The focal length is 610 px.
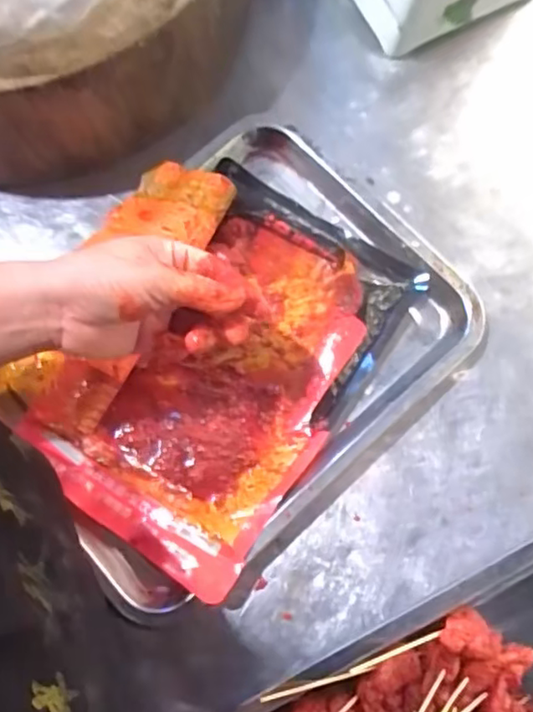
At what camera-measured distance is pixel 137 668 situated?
15.84 inches

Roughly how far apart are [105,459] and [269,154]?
281mm

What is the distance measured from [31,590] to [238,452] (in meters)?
0.209

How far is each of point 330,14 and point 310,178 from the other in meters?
0.168

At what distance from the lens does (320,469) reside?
43.4 cm

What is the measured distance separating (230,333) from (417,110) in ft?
0.963

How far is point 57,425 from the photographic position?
44.5 centimetres

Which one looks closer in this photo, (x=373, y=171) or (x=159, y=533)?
(x=159, y=533)

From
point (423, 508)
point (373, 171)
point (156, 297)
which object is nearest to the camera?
point (156, 297)

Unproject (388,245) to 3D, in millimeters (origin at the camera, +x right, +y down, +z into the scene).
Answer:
(94, -86, 494)

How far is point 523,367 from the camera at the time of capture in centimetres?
48.4

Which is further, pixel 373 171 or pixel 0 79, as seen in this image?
pixel 373 171

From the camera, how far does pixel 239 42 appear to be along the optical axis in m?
0.533

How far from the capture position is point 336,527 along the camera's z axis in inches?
17.58

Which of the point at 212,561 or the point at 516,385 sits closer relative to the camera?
the point at 212,561

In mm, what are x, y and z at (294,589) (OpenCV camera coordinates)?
(20, 168, 433)

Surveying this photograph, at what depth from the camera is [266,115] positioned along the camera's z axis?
1.716 feet

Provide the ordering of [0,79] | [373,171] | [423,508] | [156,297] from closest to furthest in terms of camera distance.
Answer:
[156,297] < [0,79] < [423,508] < [373,171]

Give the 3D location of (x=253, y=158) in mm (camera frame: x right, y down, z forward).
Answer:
(-12, -162, 519)

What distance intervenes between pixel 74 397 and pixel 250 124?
267mm

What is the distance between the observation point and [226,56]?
0.522 meters

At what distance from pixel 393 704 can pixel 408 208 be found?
0.369 m

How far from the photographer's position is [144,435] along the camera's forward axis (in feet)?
1.476
